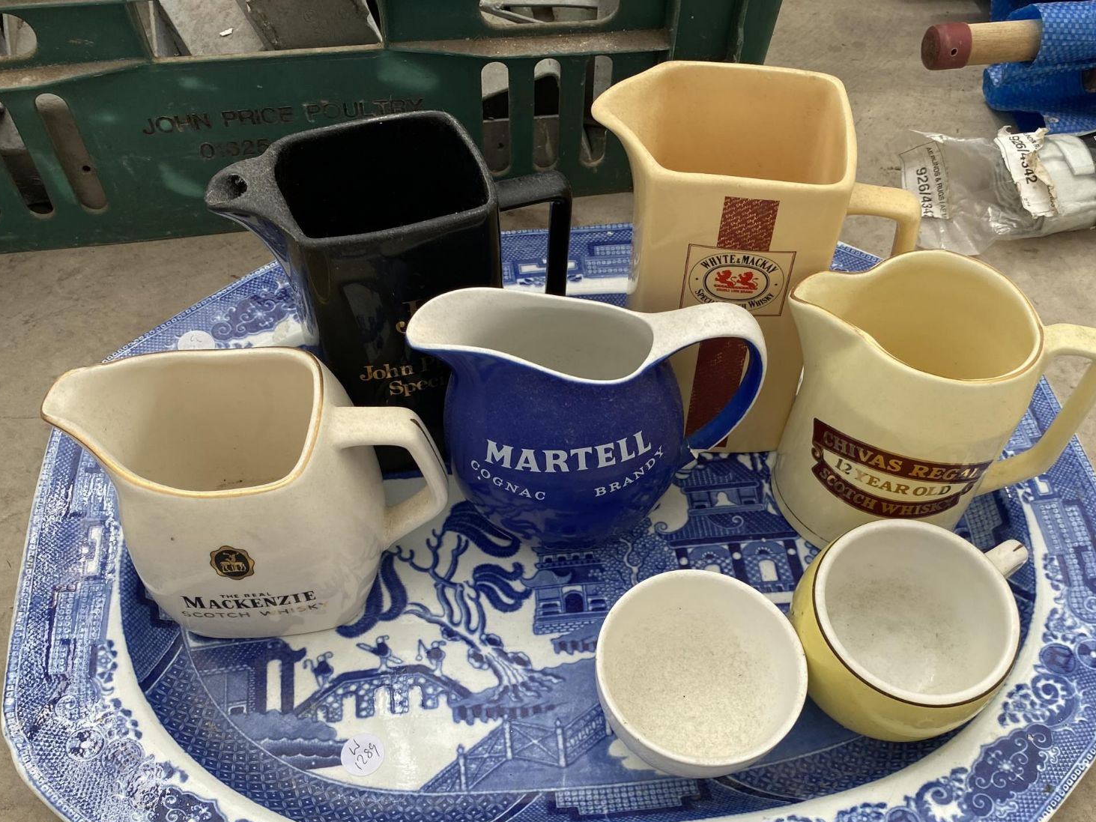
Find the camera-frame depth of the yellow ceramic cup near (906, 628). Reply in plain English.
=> The yellow ceramic cup near (906, 628) is at a depth of 56.5cm.
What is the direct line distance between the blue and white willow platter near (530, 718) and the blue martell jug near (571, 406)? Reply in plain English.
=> The direct distance between the blue and white willow platter near (530, 718) and the blue martell jug near (571, 406) works out to 13.3cm.
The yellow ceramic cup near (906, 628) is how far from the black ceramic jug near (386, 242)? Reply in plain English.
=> Taking depth into account, the black ceramic jug near (386, 242) and the yellow ceramic cup near (906, 628) are 26.4cm apart.
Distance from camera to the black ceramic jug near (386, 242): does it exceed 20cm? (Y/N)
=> Y
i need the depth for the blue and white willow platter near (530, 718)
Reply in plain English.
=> The distance from the camera to the blue and white willow platter near (530, 718) is 55.2cm.
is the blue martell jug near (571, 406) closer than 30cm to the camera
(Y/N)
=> N
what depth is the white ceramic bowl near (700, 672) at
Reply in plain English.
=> From the lens, the white ceramic bowl near (700, 672) is about 55.0cm away.
